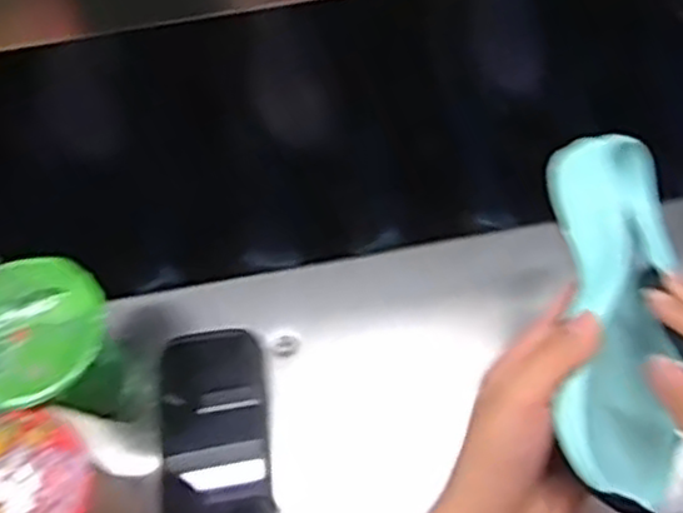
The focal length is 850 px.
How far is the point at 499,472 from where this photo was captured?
36.0 centimetres

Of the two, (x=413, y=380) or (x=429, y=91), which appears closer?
(x=413, y=380)

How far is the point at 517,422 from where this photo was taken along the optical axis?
364mm

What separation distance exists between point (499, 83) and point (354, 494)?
1.252ft

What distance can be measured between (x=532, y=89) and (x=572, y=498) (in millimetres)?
470

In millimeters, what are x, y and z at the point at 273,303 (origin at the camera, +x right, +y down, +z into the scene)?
(-52, 37, 681)

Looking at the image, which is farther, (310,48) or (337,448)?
(310,48)

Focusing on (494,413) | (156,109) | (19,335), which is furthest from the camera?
(156,109)

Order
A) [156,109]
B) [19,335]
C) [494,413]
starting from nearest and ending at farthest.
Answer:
[494,413], [19,335], [156,109]

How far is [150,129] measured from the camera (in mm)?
734

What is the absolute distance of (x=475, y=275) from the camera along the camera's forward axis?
67.8 cm

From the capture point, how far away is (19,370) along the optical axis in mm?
548

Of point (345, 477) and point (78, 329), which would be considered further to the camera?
point (345, 477)

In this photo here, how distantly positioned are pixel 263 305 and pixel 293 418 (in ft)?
0.30

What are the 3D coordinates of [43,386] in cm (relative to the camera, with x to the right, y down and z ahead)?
(-18.2, 8.0, 54.9)

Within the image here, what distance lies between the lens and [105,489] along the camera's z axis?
611 millimetres

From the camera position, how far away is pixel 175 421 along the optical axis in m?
0.79

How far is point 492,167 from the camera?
783mm

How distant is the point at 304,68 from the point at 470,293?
246 mm

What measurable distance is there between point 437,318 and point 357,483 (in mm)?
141

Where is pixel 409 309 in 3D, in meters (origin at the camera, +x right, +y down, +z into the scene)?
(0.055, 0.042, 0.680)

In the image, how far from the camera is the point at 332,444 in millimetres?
650

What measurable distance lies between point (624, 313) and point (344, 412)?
29.1 cm
